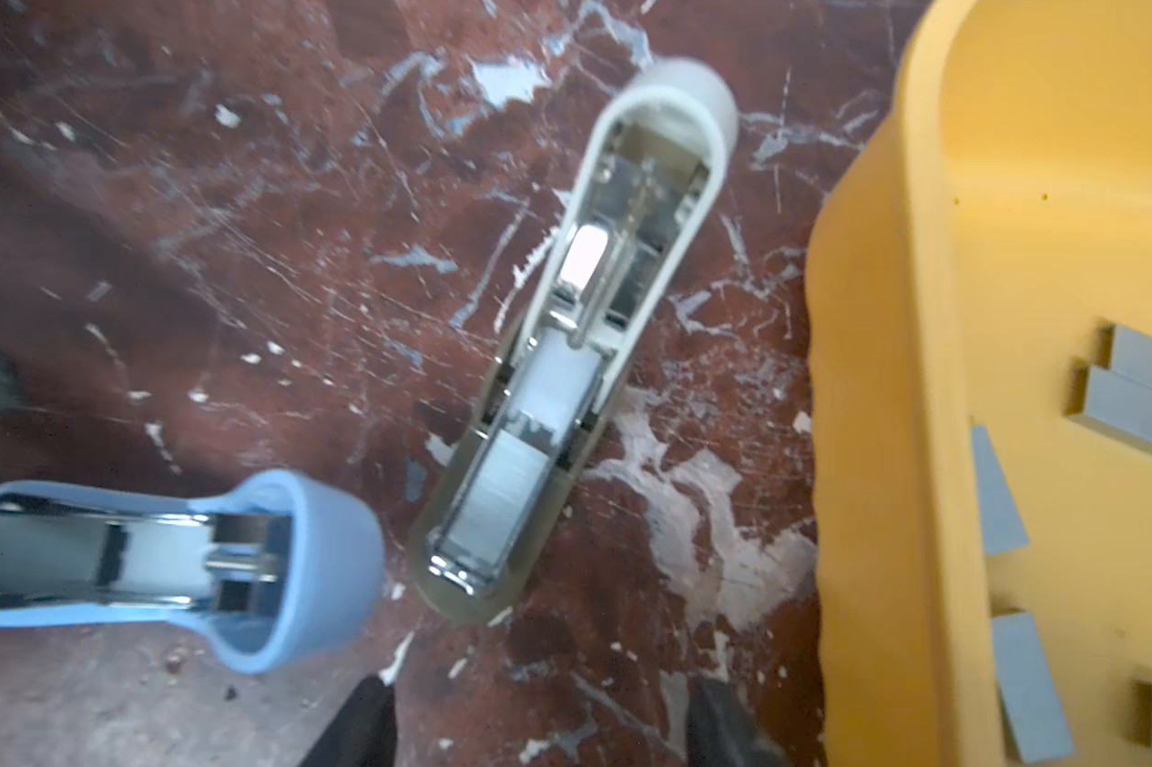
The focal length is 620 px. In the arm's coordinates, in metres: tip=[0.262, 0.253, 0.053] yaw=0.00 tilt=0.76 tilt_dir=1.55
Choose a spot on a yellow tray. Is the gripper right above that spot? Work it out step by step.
Yellow tray: pixel (1148, 152)
Going straight down, the gripper lands at: (524, 658)
Gap right in the image ≈ 0.153 m
Gap up in the image ≈ 0.107 m
Image right, in the arm's axes = (cos(yaw), sin(yaw)) = (cos(0.00), sin(0.00)) = (1.000, 0.000)
Image up, in the arm's axes = (-sin(yaw), cos(yaw)) = (0.000, 1.000)
Move = gap right · image right + gap up · image up = 0.153 · (1.000, 0.000) + 0.107 · (0.000, 1.000) = (0.153, 0.107) m
New position = tip + move = (0.262, 0.253) + (0.153, 0.107) = (0.415, 0.360) m
Length of the move = √(0.153² + 0.107²) = 0.187 m
Lined up (within 0.02 m)? 0.187 ≥ 0.02, so no
